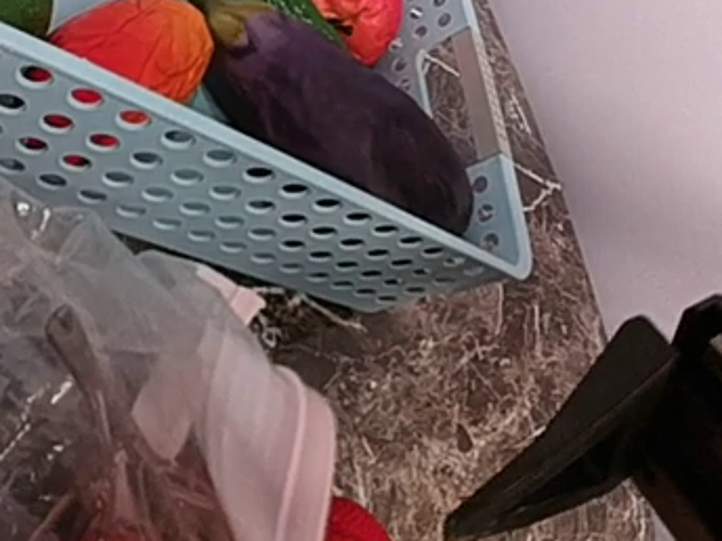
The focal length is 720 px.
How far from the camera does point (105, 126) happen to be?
18.0 centimetres

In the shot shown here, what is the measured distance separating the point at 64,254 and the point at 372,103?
13.3 cm

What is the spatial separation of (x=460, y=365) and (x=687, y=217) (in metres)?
0.375

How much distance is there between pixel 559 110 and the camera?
72.7 centimetres

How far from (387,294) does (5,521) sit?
187mm

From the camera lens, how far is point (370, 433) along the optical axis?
1.066ft

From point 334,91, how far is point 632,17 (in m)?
0.530

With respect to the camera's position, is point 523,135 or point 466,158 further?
point 523,135

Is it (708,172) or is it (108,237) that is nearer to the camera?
(108,237)

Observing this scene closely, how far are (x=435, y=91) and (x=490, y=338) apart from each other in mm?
161

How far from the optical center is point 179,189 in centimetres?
21.4

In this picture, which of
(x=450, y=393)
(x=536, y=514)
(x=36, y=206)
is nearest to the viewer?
(x=536, y=514)

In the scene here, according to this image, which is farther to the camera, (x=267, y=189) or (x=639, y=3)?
(x=639, y=3)

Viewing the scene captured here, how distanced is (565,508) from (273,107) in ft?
0.586

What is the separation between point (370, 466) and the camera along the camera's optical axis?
0.318m

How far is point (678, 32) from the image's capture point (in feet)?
2.127

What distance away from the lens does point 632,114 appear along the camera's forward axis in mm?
682

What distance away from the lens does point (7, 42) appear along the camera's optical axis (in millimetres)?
138

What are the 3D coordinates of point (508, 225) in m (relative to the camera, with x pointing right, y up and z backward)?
(0.066, 0.020, -0.317)

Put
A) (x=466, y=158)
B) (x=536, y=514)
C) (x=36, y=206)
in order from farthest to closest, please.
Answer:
(x=466, y=158)
(x=36, y=206)
(x=536, y=514)

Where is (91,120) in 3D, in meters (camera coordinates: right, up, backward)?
(-0.070, 0.039, -0.176)

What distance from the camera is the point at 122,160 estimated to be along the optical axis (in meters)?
0.197

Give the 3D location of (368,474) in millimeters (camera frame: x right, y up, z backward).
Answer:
(4, -92, -315)
